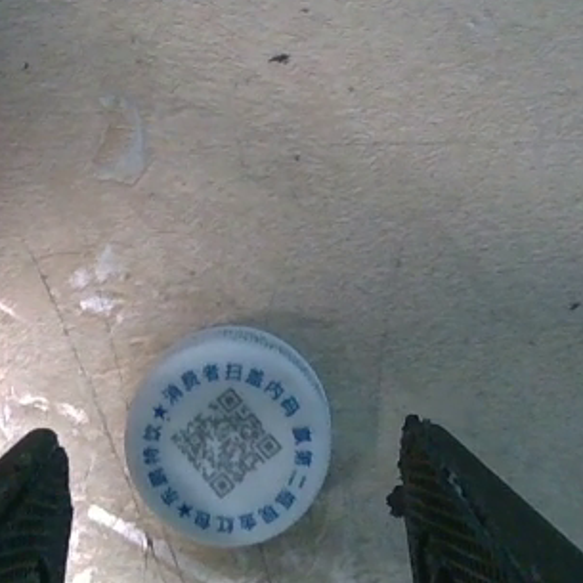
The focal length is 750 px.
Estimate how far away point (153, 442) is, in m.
0.106
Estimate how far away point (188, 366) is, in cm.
10.7
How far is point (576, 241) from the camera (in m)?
0.114
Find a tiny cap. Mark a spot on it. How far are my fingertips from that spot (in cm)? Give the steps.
Where the fingertips would meet: pixel (235, 467), depth ≈ 9.6 cm
Tiny cap: pixel (230, 417), depth ≈ 10.6 cm
Ahead = object depth - fingertip depth = 10.6 - 9.6 = 1.0 cm
Right of the fingertips ≈ -0.1 cm
Down from the fingertips ≈ -0.3 cm
Distance = √(ahead² + right² + down²) = √(1.0² + (-0.1)² + (-0.3)²) = 1.0 cm
